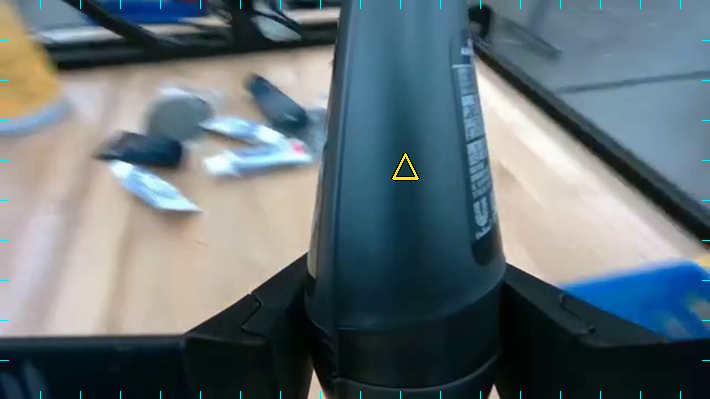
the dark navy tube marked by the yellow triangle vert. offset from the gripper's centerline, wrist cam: up 1.5 inches
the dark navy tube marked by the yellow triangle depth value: 2.6 inches
